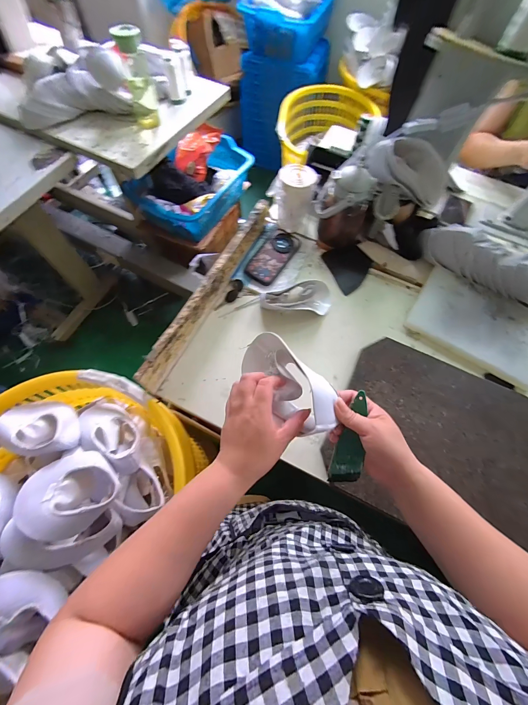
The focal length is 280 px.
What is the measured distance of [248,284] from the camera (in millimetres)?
708

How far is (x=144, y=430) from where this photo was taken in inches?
26.64

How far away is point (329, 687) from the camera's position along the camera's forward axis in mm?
158

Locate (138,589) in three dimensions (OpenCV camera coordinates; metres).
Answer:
(-0.124, 0.234, 0.281)

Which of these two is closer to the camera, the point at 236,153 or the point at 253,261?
the point at 253,261

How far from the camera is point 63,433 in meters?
0.51

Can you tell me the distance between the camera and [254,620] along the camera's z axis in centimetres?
19.2

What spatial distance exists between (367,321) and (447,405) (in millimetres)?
245

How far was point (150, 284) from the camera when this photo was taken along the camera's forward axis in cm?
154.8

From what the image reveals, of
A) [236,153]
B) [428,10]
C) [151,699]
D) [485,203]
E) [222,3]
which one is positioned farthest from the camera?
[222,3]

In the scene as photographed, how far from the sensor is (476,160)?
2.837ft

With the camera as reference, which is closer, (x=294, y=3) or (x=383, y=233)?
(x=383, y=233)

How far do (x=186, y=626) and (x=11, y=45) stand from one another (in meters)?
1.73

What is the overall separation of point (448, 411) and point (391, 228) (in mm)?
458

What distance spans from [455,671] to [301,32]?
2030 mm

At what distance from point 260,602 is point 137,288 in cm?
159.3

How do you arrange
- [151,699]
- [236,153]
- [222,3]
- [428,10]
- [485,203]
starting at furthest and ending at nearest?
[222,3] → [236,153] → [485,203] → [428,10] → [151,699]

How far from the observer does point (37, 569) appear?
43.4 centimetres

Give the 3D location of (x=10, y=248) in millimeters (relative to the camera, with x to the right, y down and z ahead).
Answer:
(-1281, -523, 1437)

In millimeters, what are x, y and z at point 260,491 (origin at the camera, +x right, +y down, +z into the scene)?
(-11, 489, 1003)

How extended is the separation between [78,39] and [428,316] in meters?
1.41

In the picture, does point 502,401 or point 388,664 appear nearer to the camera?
point 388,664

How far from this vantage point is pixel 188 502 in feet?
1.03
